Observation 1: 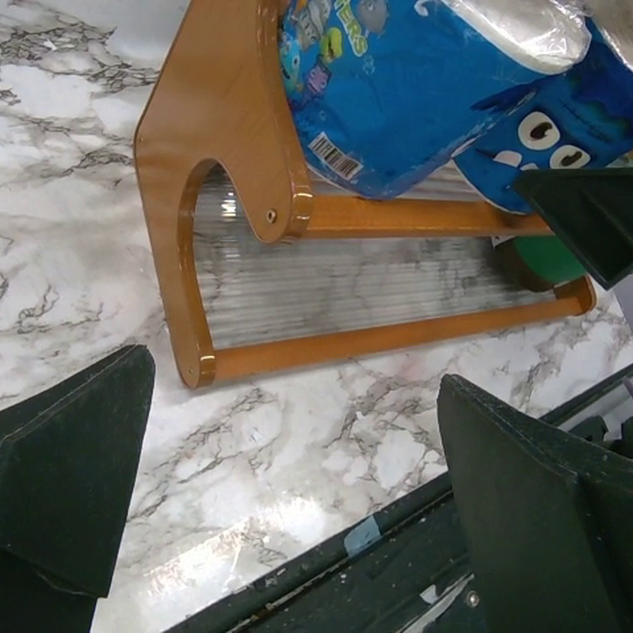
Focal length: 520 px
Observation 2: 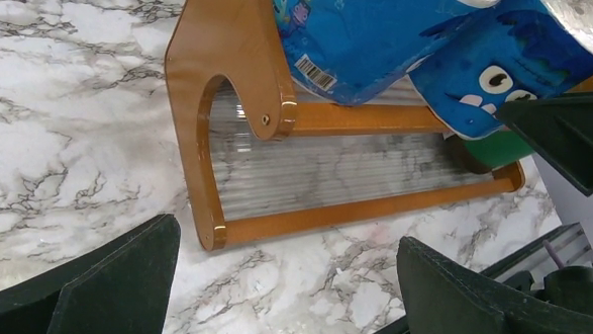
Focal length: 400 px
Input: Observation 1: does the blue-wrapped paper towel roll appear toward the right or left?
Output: Right
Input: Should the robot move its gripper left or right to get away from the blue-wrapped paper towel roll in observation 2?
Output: Left
